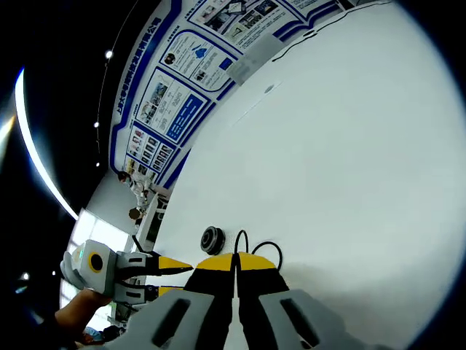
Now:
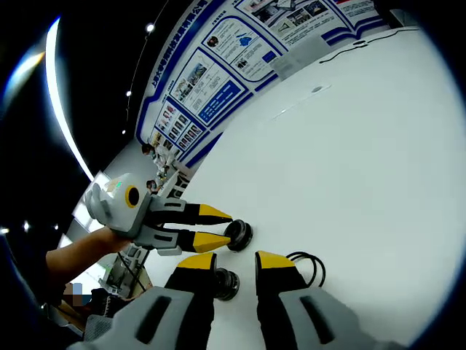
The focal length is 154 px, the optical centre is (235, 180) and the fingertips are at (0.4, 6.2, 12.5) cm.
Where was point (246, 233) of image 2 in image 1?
[218, 236]
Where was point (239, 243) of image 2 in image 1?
[213, 248]
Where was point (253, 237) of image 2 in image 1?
[225, 239]
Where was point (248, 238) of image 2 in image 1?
[222, 241]
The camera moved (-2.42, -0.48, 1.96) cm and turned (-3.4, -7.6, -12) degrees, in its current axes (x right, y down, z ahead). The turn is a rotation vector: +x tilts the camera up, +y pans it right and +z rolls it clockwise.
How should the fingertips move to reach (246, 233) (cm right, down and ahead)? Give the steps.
In image 1: (218, 236)
Lens distortion: too large to triangulate
Depth by eye ≈ 19.3 cm
Right of the camera ≈ 1.4 cm
Down from the camera ≈ 6.9 cm
Offset = (right, down, depth) − fingertips = (1.4, 6.9, 19.3) − (0.4, 6.2, 12.5) = (1.0, 0.7, 6.8) cm
Between the fingers? no
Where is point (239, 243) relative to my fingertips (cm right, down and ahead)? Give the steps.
In image 1: (213, 248)
Lens distortion: too large to triangulate
Depth by eye ≈ 18.8 cm
Right of the camera ≈ 0.4 cm
Down from the camera ≈ 8.1 cm
Offset = (right, down, depth) − fingertips = (0.4, 8.1, 18.8) − (0.4, 6.2, 12.5) = (0.0, 1.9, 6.3) cm
Between the fingers? no
